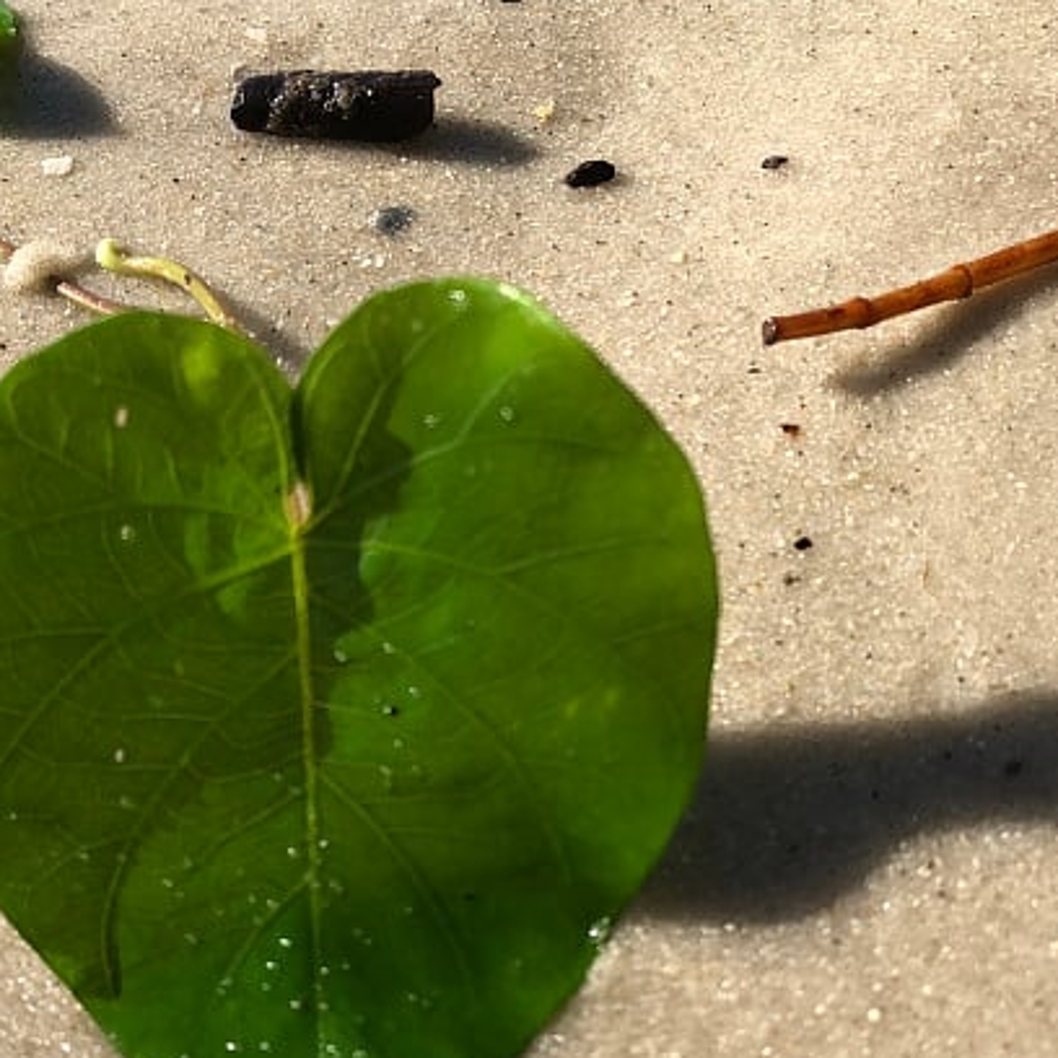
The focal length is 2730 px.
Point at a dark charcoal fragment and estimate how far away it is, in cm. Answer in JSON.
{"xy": [335, 105], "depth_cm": 29.1}
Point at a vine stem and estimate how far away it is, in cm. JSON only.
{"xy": [6, 247], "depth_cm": 28.7}
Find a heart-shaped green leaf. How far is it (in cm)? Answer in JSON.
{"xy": [317, 717], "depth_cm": 22.2}
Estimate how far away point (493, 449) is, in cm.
21.6
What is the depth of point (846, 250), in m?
0.28
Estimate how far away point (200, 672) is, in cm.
22.1
